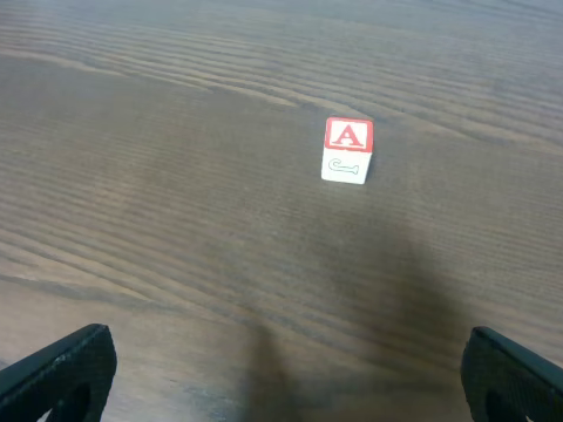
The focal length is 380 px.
Input: Please say if the block @ (348, 135) is on the left or right of the tool.
Output: right
Input: Forward distance along the gripper's axis, fingertips to the block @ (348, 135)? Give it in cm.
Output: 16.8
